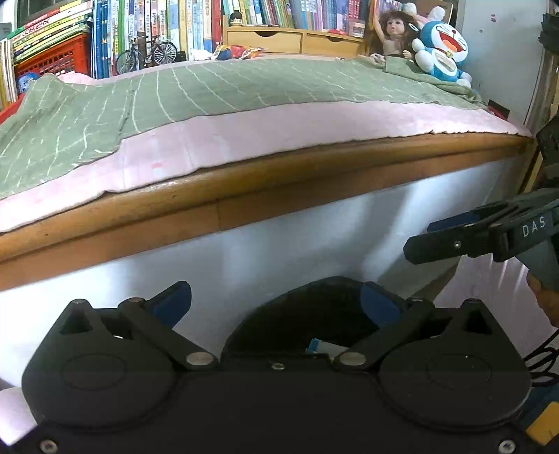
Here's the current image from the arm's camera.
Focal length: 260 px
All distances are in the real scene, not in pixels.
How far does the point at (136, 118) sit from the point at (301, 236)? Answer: 20.7 cm
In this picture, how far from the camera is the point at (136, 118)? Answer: 20.5 cm
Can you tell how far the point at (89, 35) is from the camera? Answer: 38.4 cm
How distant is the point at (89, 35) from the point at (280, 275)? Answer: 68.9 cm
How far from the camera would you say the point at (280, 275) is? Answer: 31.8 cm
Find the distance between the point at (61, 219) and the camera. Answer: 12.1 cm
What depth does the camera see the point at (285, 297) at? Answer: 35.9 cm
